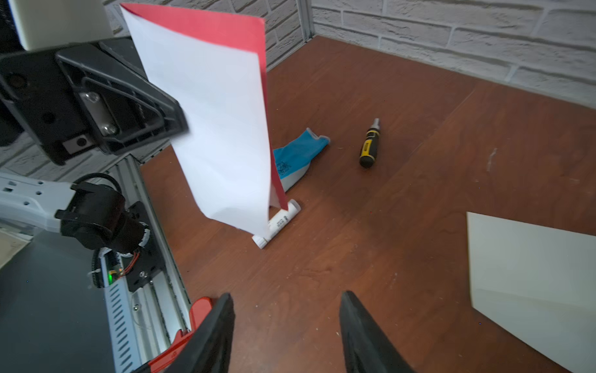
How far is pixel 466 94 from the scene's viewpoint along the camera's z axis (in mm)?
471

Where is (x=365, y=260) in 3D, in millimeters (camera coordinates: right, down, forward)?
(101, 105, 343)

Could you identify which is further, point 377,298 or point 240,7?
point 240,7

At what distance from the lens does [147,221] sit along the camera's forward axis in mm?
471

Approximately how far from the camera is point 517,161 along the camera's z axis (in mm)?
375

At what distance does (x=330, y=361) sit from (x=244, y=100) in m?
0.319

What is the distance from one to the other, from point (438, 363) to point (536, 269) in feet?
0.546

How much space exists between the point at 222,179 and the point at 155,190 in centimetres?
49.8

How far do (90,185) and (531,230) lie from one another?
67.7 centimetres

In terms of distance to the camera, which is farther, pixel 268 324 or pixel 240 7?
pixel 240 7

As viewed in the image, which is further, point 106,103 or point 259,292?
point 259,292

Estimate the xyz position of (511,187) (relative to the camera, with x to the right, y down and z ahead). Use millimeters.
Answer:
(326, 0, 356)

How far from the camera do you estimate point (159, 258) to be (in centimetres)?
41.6

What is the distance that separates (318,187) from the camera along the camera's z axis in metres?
0.430

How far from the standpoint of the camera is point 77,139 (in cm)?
14.5

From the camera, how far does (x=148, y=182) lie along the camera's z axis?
0.552 m

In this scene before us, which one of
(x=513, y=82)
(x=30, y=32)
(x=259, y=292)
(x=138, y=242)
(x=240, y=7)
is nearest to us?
(x=30, y=32)

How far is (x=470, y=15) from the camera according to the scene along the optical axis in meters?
0.463

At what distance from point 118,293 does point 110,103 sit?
1.362 ft

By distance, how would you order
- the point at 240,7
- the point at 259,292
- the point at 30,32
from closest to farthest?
the point at 30,32 → the point at 259,292 → the point at 240,7

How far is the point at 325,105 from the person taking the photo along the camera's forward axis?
0.554 metres

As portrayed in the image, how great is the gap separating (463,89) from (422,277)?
39.6 cm

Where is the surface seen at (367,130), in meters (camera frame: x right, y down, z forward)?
(0.149, -0.114, 0.479)
